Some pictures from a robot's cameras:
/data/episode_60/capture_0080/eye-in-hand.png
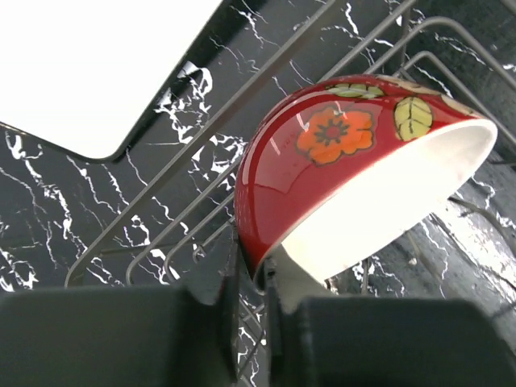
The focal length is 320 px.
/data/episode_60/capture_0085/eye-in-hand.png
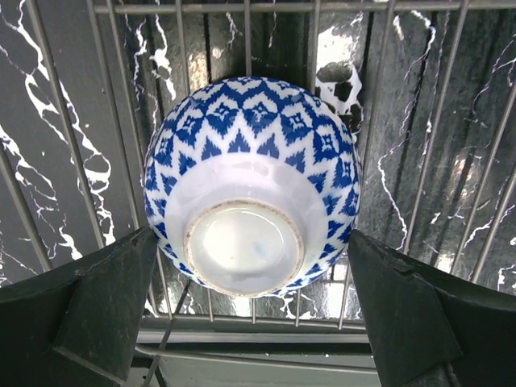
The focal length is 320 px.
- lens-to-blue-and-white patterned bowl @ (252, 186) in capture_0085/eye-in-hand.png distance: 11.7 centimetres
